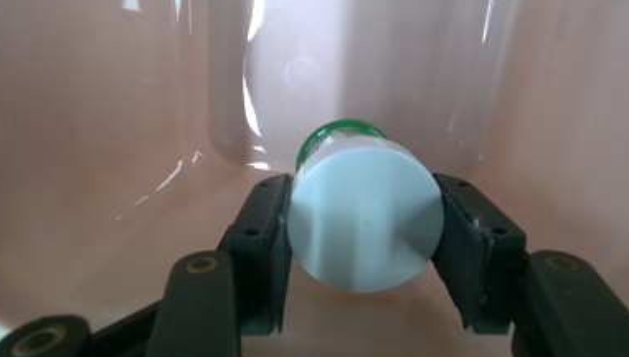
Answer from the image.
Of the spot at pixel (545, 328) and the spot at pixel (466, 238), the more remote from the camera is the spot at pixel (466, 238).
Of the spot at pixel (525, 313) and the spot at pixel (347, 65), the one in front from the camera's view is the spot at pixel (525, 313).
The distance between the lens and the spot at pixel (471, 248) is 7 centimetres.
